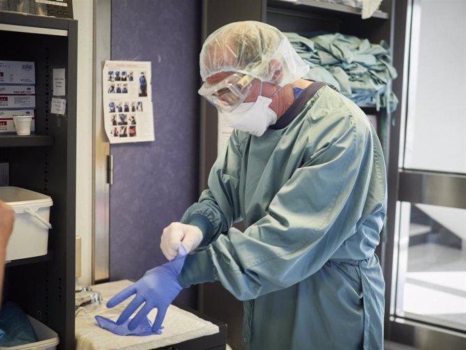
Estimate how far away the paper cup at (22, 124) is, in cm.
199.9
